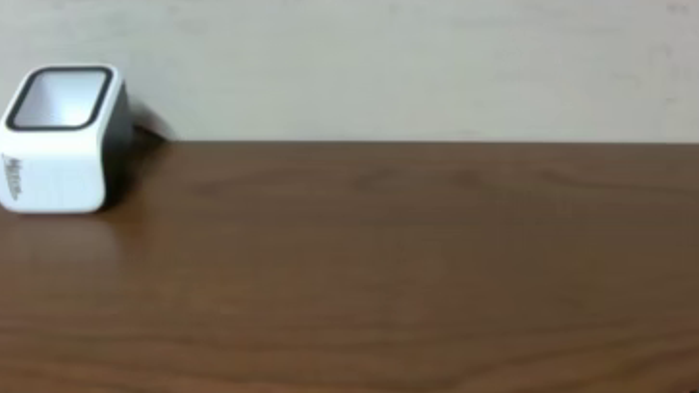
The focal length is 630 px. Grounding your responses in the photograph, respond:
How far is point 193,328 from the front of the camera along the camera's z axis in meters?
0.375

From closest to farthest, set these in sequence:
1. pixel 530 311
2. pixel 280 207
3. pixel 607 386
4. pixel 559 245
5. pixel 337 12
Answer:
pixel 607 386 < pixel 530 311 < pixel 559 245 < pixel 280 207 < pixel 337 12

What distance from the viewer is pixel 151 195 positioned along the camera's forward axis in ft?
1.724

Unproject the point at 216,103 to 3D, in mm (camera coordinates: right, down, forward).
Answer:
(-128, -90, 611)

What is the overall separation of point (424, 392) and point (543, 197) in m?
0.250

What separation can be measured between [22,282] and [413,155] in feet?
1.132

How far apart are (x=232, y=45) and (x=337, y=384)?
0.362 metres

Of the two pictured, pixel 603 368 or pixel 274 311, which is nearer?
pixel 603 368

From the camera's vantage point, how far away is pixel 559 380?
33.5 centimetres

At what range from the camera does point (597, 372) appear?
1.113 feet

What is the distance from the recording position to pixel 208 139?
63.1 cm

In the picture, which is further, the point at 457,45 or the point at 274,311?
the point at 457,45

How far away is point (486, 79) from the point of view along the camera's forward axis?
592 millimetres

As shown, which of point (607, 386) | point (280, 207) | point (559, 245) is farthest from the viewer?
point (280, 207)

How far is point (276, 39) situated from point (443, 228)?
0.792 ft

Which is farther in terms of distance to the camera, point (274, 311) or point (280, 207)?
point (280, 207)

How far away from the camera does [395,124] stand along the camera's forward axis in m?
0.616

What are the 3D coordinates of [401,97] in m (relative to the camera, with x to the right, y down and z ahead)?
(0.050, -0.094, 0.603)

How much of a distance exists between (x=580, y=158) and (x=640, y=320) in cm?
23.9

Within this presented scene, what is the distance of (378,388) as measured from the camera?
0.330 meters

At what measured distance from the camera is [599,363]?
345mm

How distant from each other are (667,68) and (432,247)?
309 mm

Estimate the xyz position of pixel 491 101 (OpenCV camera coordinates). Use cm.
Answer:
(13.6, -9.0, 60.1)
